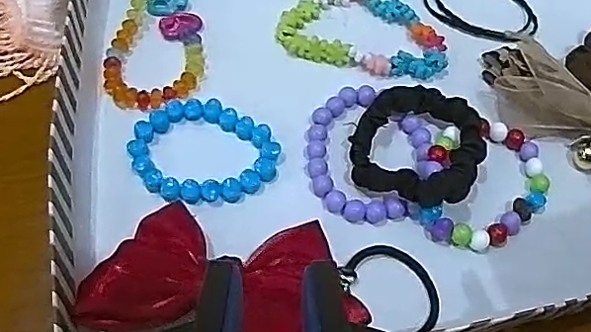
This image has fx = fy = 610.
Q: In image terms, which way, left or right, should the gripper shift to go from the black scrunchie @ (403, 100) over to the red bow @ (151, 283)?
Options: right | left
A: left
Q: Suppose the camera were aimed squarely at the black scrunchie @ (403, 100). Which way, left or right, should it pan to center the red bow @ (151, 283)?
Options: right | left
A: left
